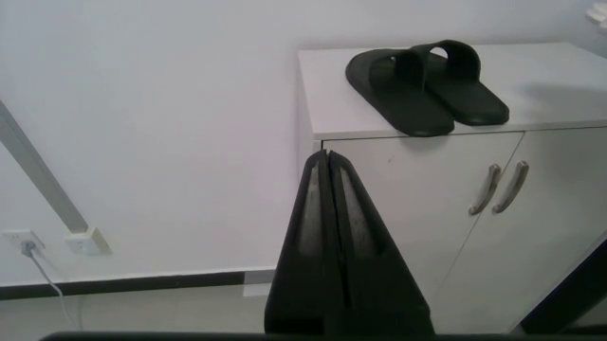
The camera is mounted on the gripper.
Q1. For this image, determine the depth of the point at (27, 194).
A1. About 24.2 inches.

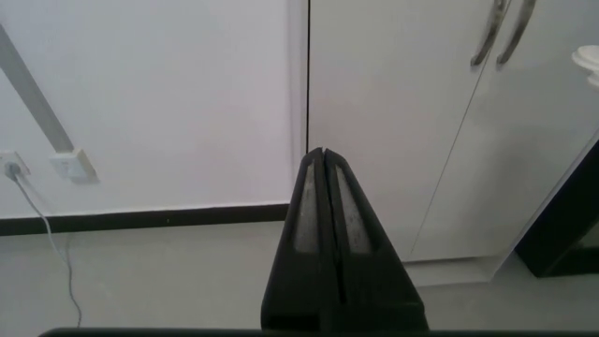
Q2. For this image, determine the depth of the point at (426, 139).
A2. About 17.1 inches.

